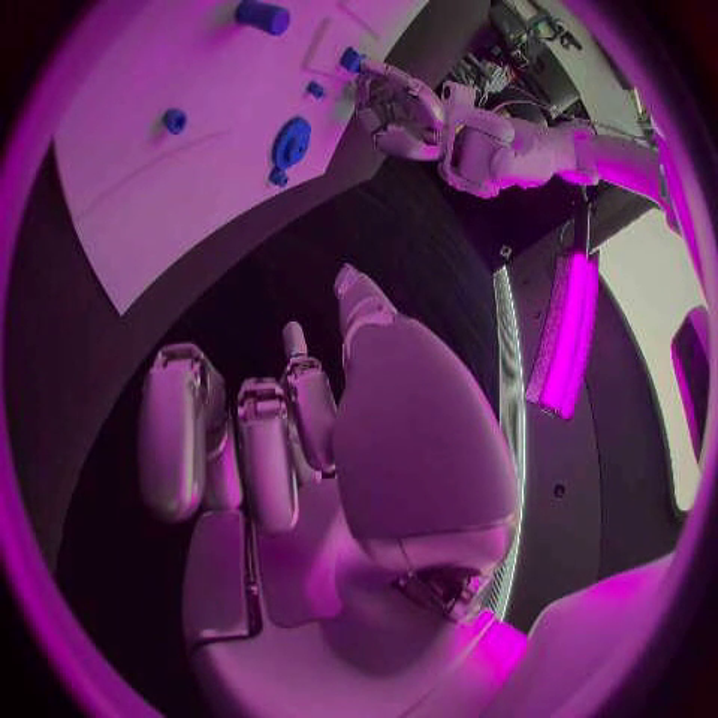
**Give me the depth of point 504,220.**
194.5 centimeters

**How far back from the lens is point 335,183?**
45.1 centimeters

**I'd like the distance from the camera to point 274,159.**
19.5 centimeters

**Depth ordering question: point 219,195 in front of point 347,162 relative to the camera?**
yes

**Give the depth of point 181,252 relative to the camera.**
16.8 centimeters

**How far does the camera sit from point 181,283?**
20.7 centimeters

